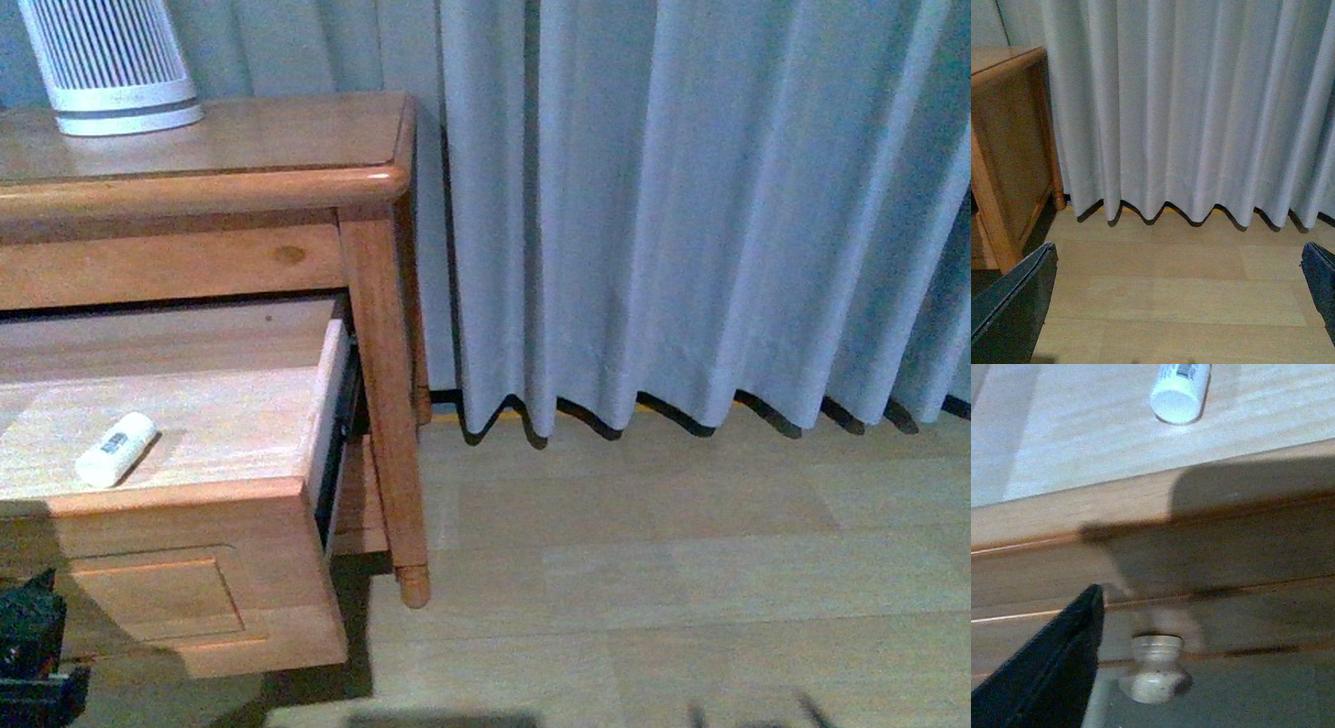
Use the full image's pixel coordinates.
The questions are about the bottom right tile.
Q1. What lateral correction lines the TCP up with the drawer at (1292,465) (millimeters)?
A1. Right: 12 mm

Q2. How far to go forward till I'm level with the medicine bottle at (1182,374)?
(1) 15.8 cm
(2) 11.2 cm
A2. (1) 15.8 cm

